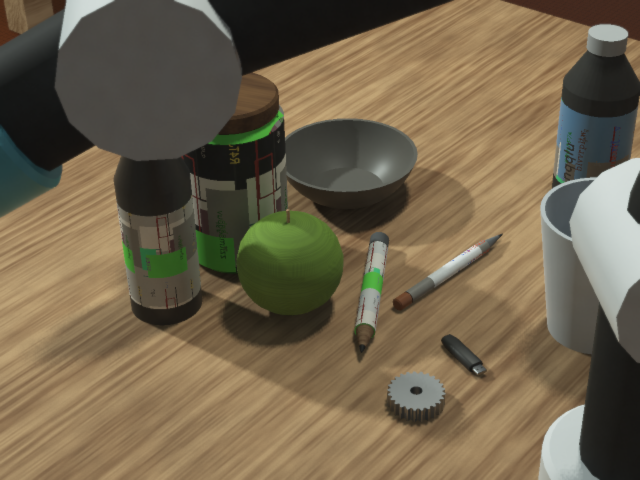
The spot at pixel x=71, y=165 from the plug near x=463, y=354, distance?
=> 0.416 meters
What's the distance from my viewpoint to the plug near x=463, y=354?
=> 0.829 meters
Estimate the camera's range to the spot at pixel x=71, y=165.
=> 1.058 meters
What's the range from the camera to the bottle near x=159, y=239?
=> 0.830 meters
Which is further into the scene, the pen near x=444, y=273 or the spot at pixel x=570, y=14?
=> the spot at pixel x=570, y=14
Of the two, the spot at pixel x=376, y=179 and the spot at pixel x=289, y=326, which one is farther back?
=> the spot at pixel x=376, y=179
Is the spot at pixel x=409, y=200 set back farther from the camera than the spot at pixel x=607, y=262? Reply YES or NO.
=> YES
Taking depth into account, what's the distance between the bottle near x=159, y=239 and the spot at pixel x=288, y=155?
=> 0.213 meters
